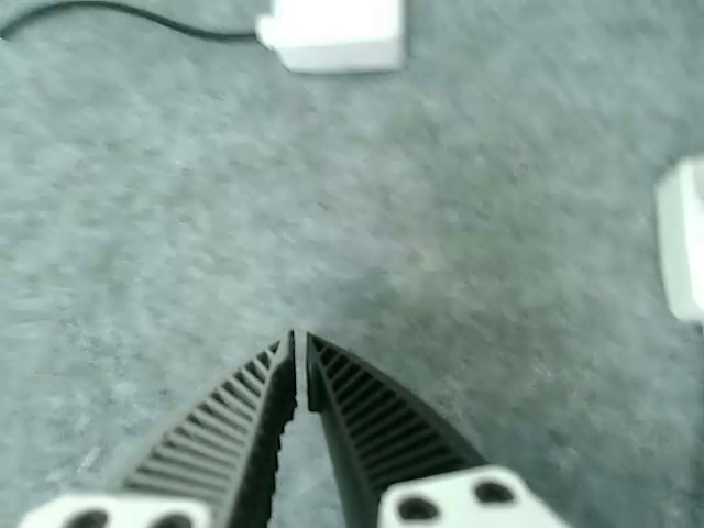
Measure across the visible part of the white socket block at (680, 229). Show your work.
Physical size ≈ 5.2 cm
Endpoints: (680, 162), (680, 319)
Size in the image = 319 - 162 = 157 px
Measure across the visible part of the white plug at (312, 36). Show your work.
Physical size ≈ 6.0 cm
Endpoints: (257, 36), (404, 36)
Size in the image = 404 - 257 = 147 px
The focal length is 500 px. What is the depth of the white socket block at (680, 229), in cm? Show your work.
Depth = focal length × physical size / size in the image = 500 × 5.2 / 157 = 16.6 cm
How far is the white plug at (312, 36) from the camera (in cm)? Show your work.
Depth = focal length × physical size / size in the image = 500 × 6.0 / 147 = 20.4 cm
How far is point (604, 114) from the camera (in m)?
0.189
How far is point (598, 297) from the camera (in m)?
0.168
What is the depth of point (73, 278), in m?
0.189
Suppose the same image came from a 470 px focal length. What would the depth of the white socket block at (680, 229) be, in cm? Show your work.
Depth = focal length × physical size / size in the image = 470 × 5.2 / 157 = 15.6 cm
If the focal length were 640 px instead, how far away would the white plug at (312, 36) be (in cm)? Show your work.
Depth = focal length × physical size / size in the image = 640 × 6.0 / 147 = 26.1 cm
